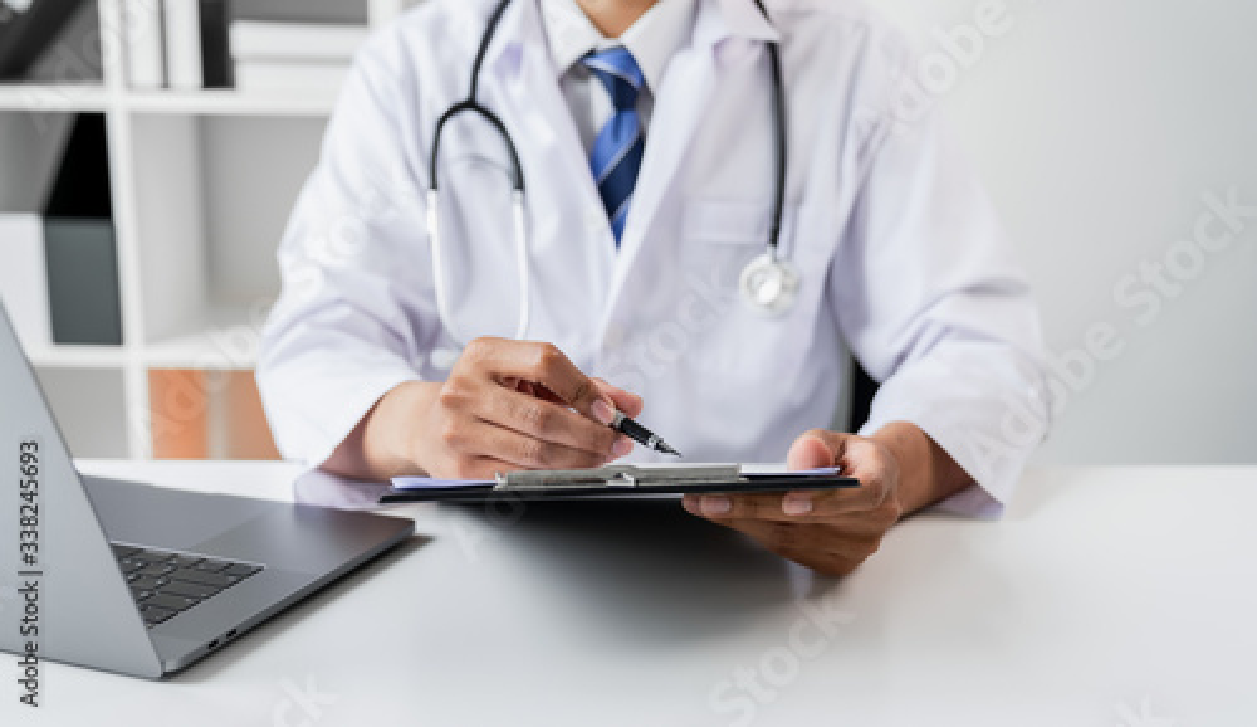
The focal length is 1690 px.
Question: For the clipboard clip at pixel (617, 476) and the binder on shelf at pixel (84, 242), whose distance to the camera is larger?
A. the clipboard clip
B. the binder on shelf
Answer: B. the binder on shelf

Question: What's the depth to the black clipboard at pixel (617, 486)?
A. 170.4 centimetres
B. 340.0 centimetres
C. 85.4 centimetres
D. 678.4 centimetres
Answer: C. 85.4 centimetres

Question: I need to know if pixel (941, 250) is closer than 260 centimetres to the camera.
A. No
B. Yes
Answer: B. Yes

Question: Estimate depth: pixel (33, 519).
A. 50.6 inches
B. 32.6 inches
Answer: B. 32.6 inches

